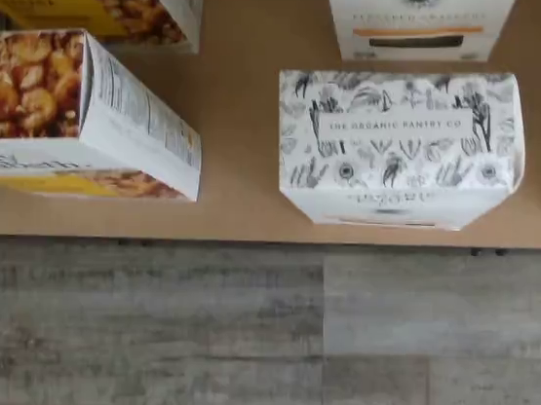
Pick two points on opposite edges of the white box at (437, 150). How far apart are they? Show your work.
Physical span: about 12.1 cm
Edges: (281, 149), (523, 152)
Span in pixels = sqrt((523 - 281)^2 + (152 - 149)^2) = 242 px
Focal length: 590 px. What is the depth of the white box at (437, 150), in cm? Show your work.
Depth = focal length * physical span / span in pixels = 590 * 12.1 / 242 = 29.5 cm
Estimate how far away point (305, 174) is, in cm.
30.2
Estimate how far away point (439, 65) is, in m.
0.488
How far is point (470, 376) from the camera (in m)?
0.529
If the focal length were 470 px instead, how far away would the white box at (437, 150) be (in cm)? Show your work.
Depth = focal length * physical span / span in pixels = 470 * 12.1 / 242 = 23.5 cm
